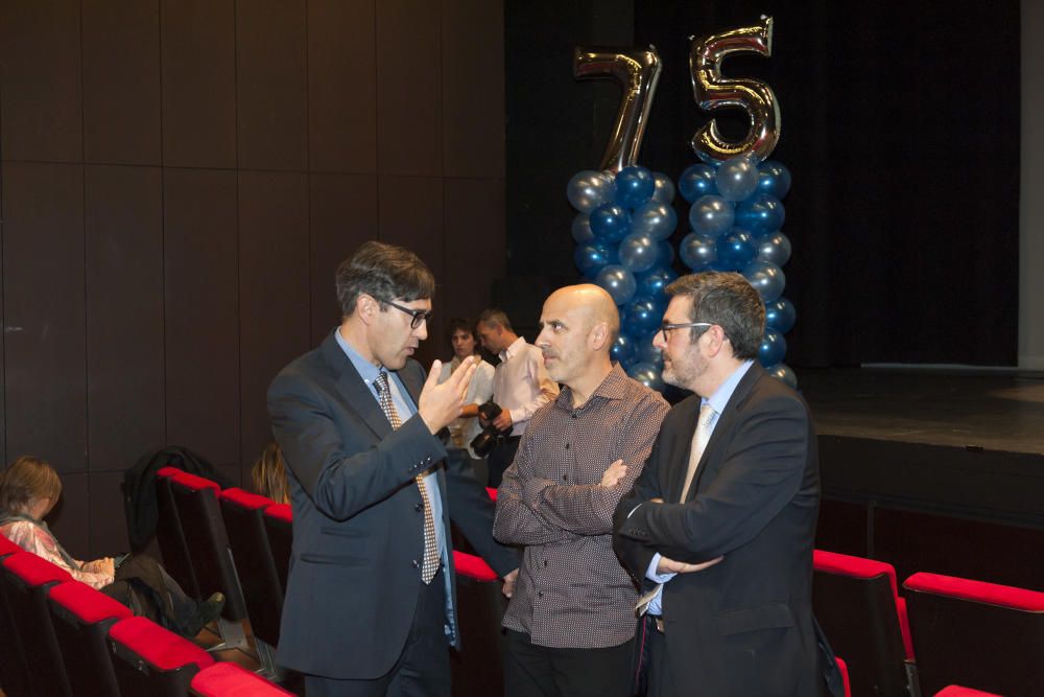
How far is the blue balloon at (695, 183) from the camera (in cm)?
686.7
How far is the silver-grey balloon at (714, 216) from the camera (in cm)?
658.2
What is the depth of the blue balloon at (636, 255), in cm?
668.0
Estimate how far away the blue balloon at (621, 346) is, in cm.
682.8
